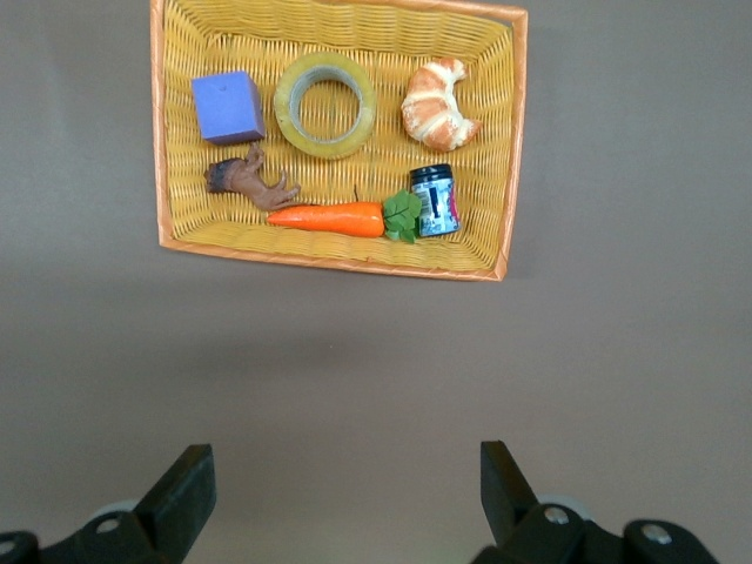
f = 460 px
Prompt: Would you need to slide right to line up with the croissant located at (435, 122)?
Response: Yes

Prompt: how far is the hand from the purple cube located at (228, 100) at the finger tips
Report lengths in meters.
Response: 0.435

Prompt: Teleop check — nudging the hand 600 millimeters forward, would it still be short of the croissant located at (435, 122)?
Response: No

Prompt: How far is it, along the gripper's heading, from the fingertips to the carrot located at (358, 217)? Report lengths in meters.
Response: 0.381

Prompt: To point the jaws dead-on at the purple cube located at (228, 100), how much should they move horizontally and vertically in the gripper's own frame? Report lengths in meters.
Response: left: 0.146, up: 0.217

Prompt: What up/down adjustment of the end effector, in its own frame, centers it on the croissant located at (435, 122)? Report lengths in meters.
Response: up: 0.199

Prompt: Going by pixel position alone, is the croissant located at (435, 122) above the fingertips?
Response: Yes

